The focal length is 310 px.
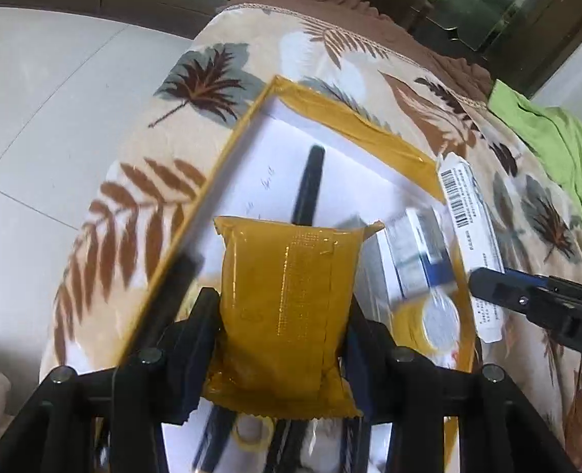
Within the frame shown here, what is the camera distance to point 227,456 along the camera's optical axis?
15.2 centimetres

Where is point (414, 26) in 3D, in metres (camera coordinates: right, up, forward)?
(0.404, 0.656, 0.780)

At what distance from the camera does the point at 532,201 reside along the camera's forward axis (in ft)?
1.275

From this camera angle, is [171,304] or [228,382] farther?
[171,304]

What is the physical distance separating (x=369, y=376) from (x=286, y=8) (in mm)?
490

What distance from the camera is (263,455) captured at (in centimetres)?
15.6

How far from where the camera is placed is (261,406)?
10.3cm

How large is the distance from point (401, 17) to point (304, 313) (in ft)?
3.360

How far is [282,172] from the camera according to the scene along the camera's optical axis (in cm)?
24.6

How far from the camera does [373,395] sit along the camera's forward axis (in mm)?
75

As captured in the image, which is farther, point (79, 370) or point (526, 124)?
point (526, 124)

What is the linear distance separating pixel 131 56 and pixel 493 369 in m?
1.099

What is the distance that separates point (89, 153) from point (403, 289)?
0.724 metres

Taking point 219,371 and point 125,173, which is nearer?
point 219,371

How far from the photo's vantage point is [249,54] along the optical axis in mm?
304

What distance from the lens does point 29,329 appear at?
429mm

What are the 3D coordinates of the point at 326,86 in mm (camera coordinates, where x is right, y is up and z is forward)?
(41, 163, 317)

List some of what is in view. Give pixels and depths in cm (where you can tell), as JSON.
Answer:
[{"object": "leaf-patterned blanket", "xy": [188, 82], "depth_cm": 26.8}, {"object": "yellow foil packet", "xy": [287, 312], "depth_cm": 10.1}, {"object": "blue-and-white box", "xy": [415, 258], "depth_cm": 23.1}, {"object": "green cloth", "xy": [550, 133]}]
